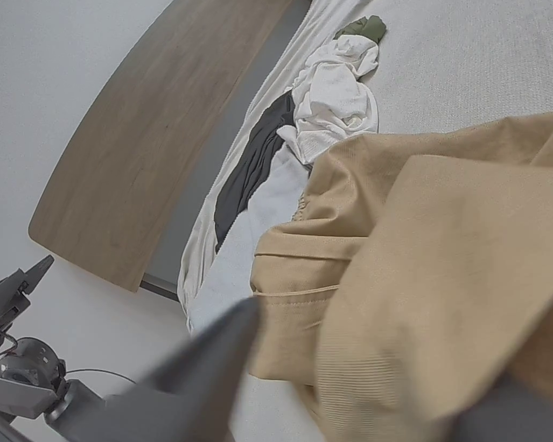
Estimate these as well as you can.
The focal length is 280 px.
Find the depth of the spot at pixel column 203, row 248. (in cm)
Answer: 74.1cm
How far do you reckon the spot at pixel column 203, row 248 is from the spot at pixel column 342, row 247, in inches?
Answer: 24.2in
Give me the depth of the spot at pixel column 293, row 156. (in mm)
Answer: 385mm
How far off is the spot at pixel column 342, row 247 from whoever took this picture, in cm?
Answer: 17.6cm
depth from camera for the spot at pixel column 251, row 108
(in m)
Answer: 0.880m
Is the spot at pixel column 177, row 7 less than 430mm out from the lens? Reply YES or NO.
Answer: NO
